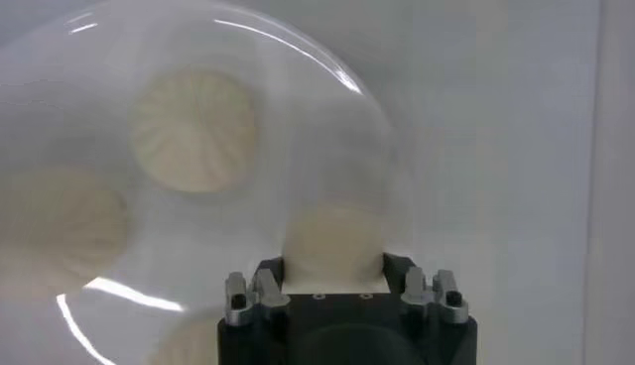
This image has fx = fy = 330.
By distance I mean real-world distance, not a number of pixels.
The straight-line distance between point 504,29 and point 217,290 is three hundred thirty-two millimetres.
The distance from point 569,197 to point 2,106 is four hundred fifty-three millimetres.
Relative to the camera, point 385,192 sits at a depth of two hundred fifty-five millimetres.
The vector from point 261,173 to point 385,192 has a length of ninety-six millimetres.
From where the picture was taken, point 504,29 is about two hundred ninety-one millimetres away.
